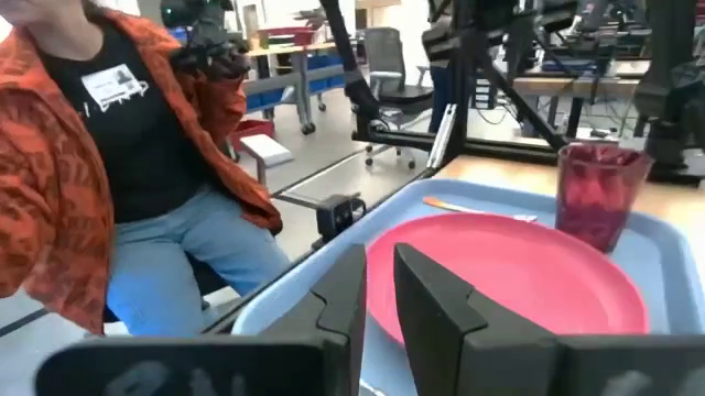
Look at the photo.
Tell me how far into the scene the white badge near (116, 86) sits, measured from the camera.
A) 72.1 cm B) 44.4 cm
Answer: A)
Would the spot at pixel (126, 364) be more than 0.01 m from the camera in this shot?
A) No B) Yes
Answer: B)
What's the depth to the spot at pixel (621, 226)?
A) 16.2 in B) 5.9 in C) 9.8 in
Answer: A)
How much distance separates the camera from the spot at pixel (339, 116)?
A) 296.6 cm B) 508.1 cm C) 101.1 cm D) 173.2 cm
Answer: B)
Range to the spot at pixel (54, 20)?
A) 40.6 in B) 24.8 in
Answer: B)
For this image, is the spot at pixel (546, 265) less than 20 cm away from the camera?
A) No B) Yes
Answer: A)
